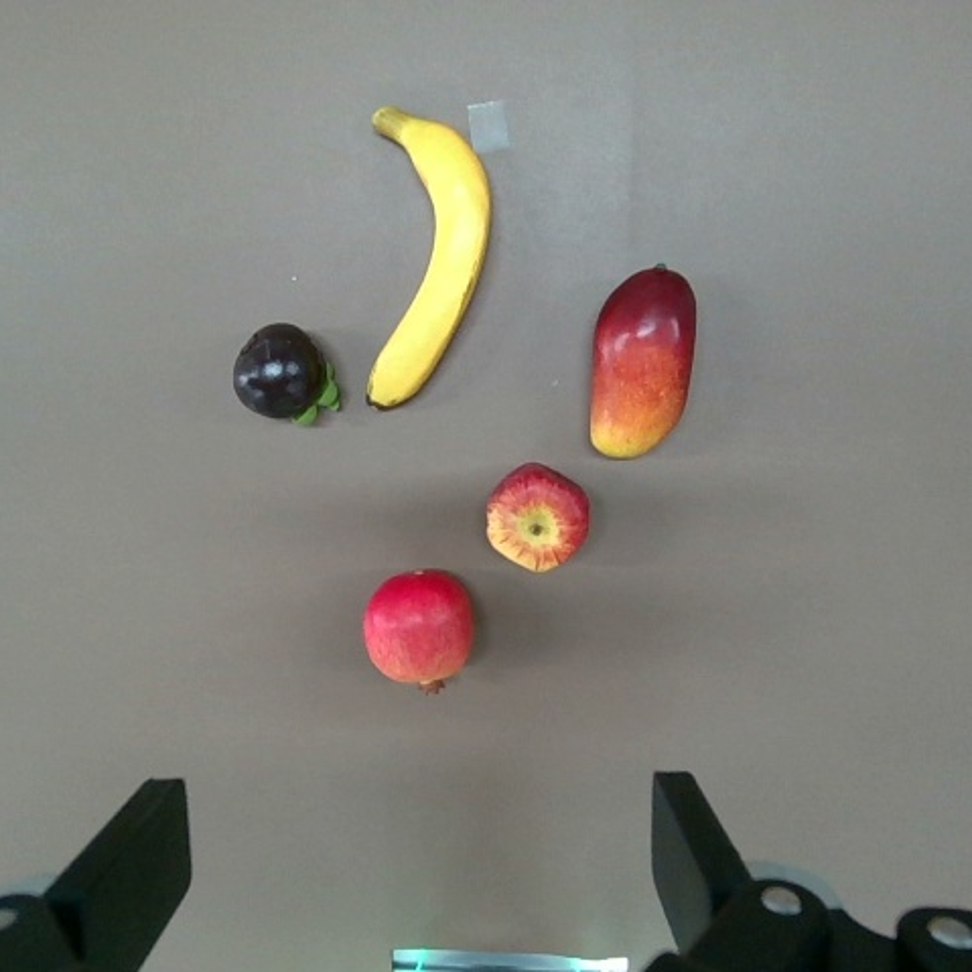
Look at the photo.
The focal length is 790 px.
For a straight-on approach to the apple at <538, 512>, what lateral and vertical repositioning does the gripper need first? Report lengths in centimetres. 5 centimeters right; 2 centimeters up.
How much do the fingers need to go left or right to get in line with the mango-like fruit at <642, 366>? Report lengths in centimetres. 11 centimeters right.
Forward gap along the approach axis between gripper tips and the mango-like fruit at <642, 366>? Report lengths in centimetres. 33 centimeters.
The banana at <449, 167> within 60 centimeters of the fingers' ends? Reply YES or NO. YES.
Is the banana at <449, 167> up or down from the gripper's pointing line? Up.
